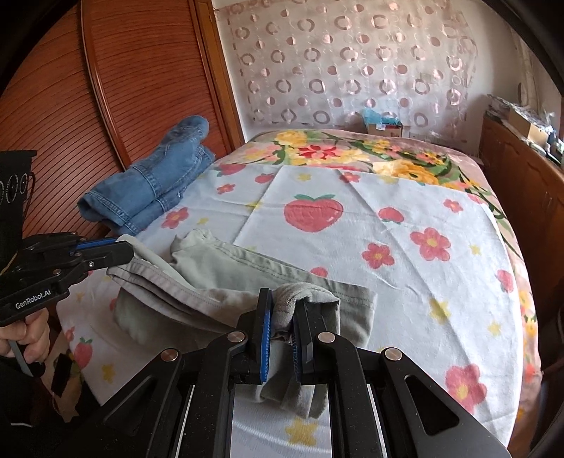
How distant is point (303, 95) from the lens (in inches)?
69.23

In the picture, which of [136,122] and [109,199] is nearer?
[109,199]

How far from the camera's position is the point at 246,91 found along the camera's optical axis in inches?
73.62

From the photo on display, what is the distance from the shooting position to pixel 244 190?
1.227 feet

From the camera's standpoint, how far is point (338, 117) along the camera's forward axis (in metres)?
1.807

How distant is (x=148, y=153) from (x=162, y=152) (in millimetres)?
689

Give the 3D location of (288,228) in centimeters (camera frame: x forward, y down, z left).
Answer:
(28.6, -2.0, -1.0)

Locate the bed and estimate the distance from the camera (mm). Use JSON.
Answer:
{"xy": [441, 317], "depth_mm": 163}

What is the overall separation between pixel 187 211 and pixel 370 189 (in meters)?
0.304

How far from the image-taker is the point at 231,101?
6.253 ft

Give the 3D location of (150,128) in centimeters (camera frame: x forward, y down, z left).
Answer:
(80.5, -53.8, 61.0)

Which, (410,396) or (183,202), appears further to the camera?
(183,202)

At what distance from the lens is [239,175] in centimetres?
41.8

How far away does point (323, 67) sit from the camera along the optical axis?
149.4 centimetres

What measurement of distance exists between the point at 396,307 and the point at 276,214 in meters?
0.198

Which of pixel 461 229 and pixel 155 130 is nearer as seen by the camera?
pixel 461 229

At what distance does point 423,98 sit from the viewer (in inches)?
52.57

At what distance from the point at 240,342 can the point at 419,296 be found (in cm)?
18.6
